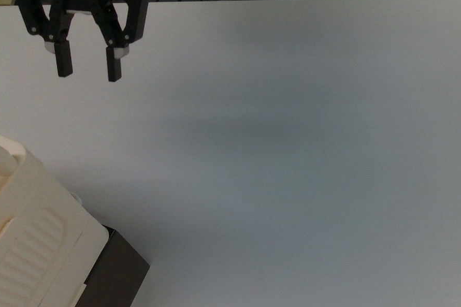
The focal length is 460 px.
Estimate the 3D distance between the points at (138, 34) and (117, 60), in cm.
3.7
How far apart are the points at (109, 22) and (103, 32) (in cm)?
1.3
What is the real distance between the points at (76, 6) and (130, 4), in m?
0.058
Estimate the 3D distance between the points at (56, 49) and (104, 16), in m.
0.072
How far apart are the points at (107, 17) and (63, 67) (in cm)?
8.2
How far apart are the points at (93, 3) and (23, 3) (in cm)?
7.8
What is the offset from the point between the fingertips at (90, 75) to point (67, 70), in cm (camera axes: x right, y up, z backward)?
-2.6, 0.6, 0.1
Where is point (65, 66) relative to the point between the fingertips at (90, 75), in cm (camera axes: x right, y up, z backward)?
-2.6, 1.0, 0.6
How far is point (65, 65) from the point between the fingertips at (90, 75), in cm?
2.9
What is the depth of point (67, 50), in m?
0.519
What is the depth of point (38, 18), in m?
0.508
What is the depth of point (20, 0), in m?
0.482
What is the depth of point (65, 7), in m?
0.483
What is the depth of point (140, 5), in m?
0.482
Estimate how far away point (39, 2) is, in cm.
49.9
